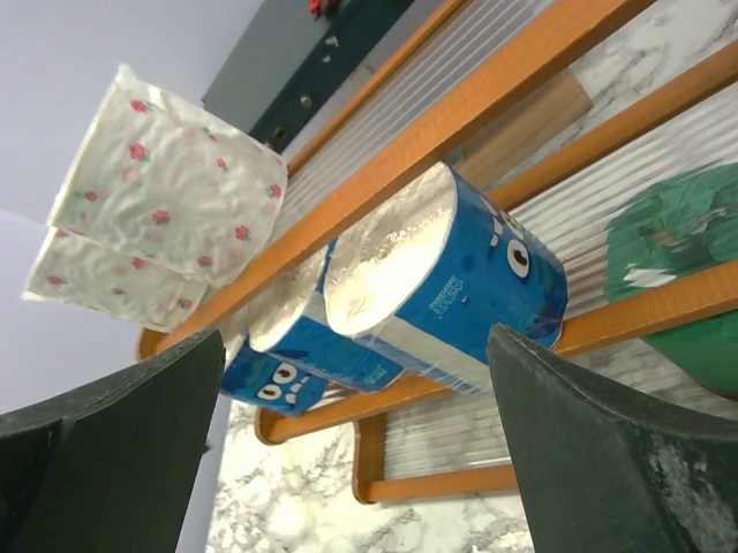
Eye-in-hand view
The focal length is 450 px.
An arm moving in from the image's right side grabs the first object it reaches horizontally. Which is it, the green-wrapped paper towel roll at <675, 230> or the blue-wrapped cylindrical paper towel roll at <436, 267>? the green-wrapped paper towel roll
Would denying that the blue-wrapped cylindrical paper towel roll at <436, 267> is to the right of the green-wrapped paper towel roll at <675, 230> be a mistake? no
